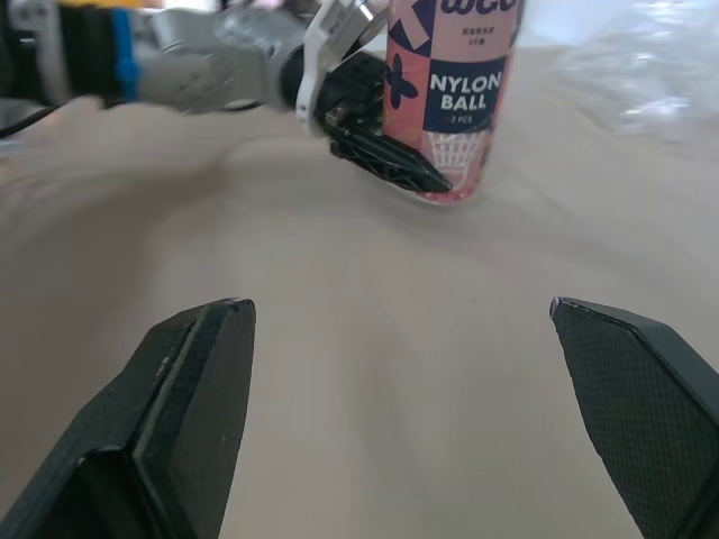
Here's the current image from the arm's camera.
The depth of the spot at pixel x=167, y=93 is 29.4 centimeters.
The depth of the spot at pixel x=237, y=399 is 8.2 centimeters.
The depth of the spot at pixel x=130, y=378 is 6.3 centimeters.
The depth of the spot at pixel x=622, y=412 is 7.5 centimeters.
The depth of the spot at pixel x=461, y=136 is 26.6 centimeters.
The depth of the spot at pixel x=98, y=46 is 27.0 centimeters.
